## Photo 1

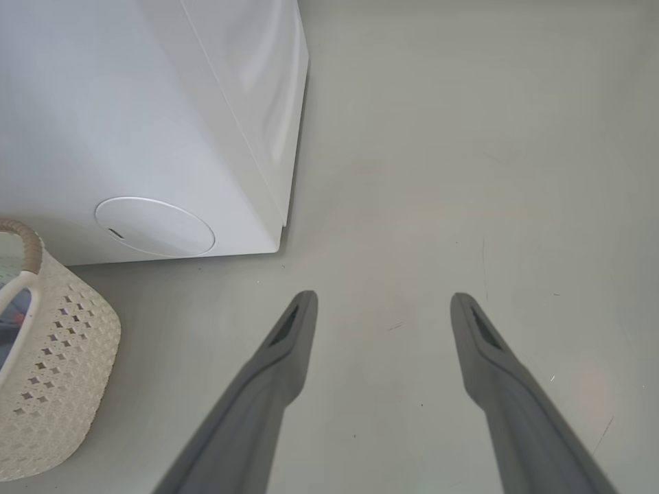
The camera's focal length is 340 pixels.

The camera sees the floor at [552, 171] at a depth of 39.8 centimetres.
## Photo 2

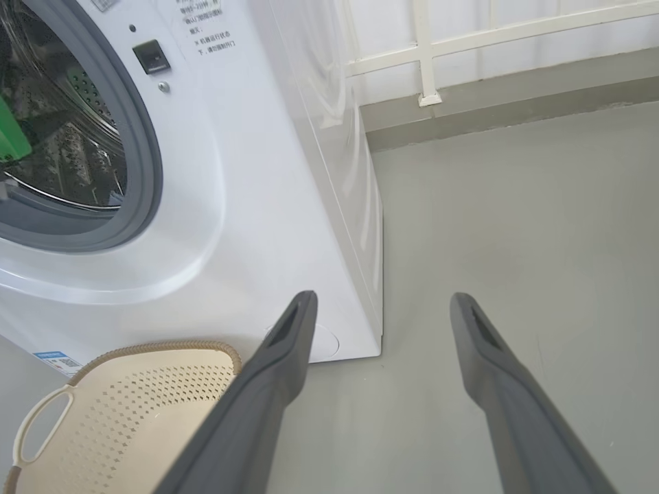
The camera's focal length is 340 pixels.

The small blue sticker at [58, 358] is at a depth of 60.5 centimetres.
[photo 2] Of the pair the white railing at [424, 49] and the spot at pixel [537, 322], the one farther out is the white railing at [424, 49].
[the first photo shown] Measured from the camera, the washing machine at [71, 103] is 23.0 centimetres away.
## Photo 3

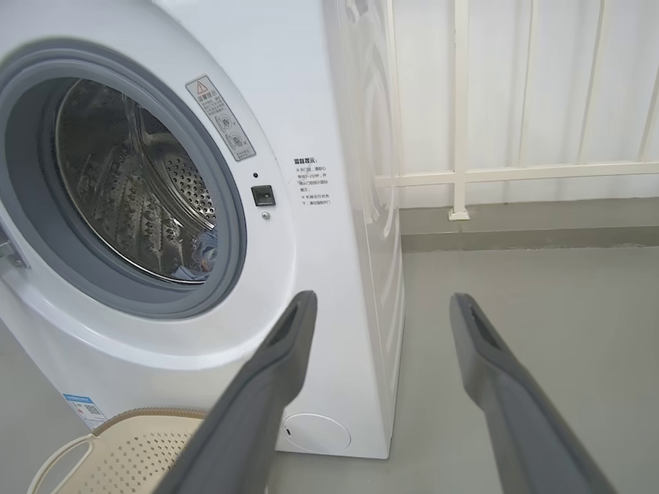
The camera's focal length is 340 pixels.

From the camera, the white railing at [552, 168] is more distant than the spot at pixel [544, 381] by 33.1 centimetres.
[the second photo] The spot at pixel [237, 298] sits 44.3 centimetres from the camera.
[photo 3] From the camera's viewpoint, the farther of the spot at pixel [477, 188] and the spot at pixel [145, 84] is the spot at pixel [477, 188].
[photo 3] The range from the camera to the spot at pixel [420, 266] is 100.1 centimetres.
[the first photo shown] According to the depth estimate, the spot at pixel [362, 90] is 53.7 centimetres from the camera.
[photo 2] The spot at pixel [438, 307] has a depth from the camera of 56.0 centimetres.
